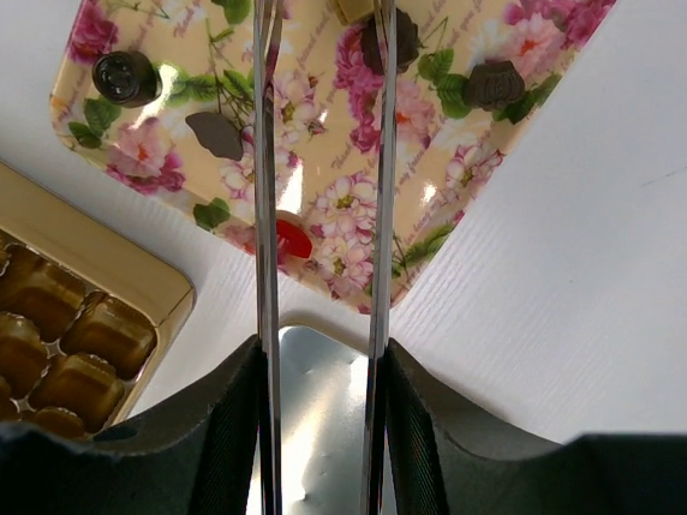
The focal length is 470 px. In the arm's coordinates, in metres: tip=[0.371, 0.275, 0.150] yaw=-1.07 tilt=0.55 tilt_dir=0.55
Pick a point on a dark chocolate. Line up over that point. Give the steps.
Dark chocolate: pixel (125, 77)
Spot straight below the gripper: (332, 247)
Gap right in the image ≈ -0.102 m
Gap up in the image ≈ 0.089 m
Image right, in the arm's axes = (cos(yaw), sin(yaw)) = (cos(-1.07), sin(-1.07)) = (0.480, -0.877)
Image up, in the arm's axes = (-sin(yaw), cos(yaw)) = (0.877, 0.480)
Move = gap right × image right + gap up × image up = -0.102 × (0.480, -0.877) + 0.089 × (0.877, 0.480) = (0.029, 0.132) m
Target = tip + move = (0.371, 0.275) + (0.029, 0.132) = (0.400, 0.407) m
Distance to move = √(0.029² + 0.132²) = 0.135 m
Lined up before moving (within 0.02 m)? 0.135 ≥ 0.02, so no
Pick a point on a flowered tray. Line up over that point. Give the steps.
Flowered tray: pixel (197, 41)
Spot straight below the gripper: (332, 247)
Gap right in the image ≈ -0.068 m
Gap up in the image ≈ 0.107 m
Image right, in the arm's axes = (cos(yaw), sin(yaw)) = (cos(-1.07), sin(-1.07)) = (0.480, -0.877)
Image up, in the arm's axes = (-sin(yaw), cos(yaw)) = (0.877, 0.480)
Move = gap right × image right + gap up × image up = -0.068 × (0.480, -0.877) + 0.107 × (0.877, 0.480) = (0.061, 0.111) m
Target = tip + move = (0.371, 0.275) + (0.061, 0.111) = (0.432, 0.386) m
Distance to move = √(0.061² + 0.111²) = 0.127 m
Lined up before moving (within 0.02 m)? 0.127 ≥ 0.02, so no
